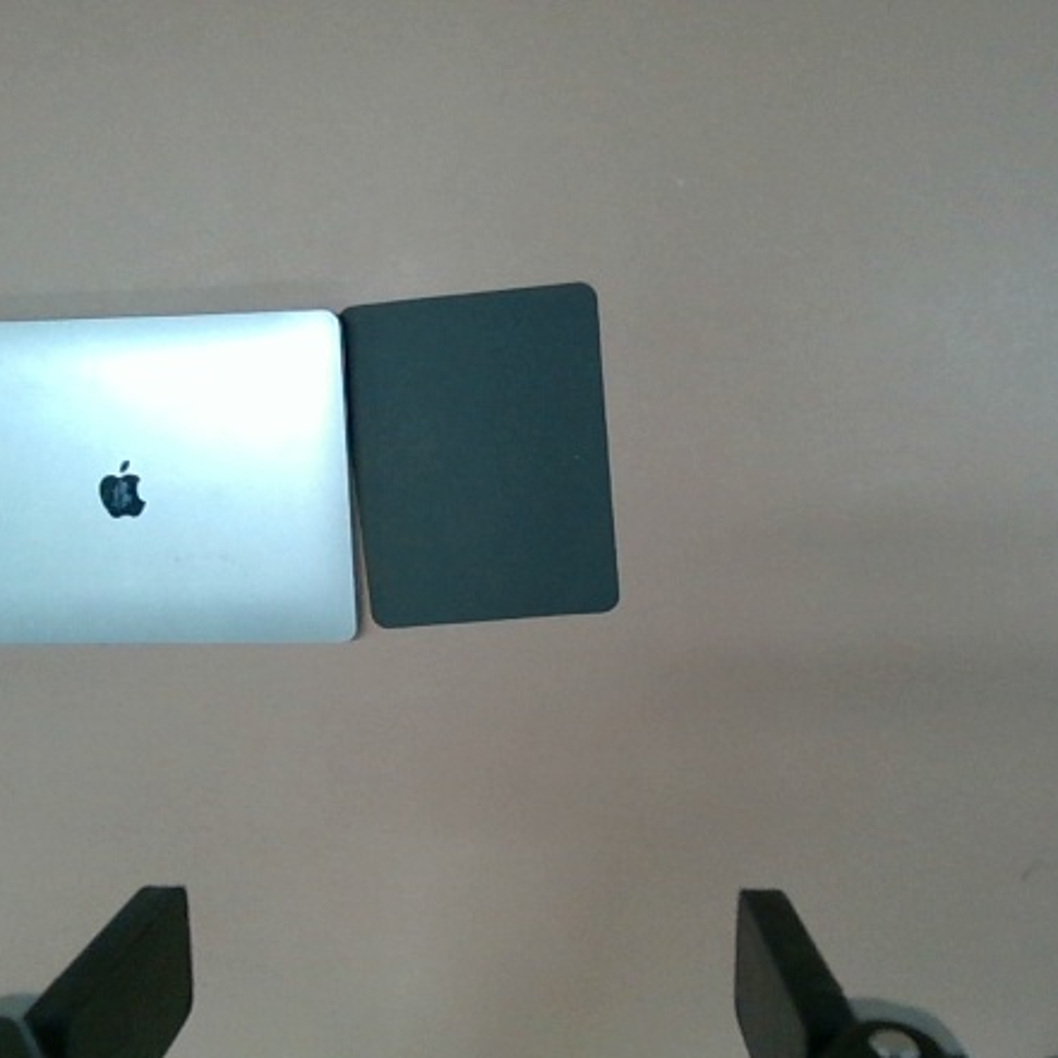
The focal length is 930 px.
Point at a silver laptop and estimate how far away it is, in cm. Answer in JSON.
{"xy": [121, 481], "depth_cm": 60.1}
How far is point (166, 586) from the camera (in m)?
0.613
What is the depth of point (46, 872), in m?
0.666
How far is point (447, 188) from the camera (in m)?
0.567
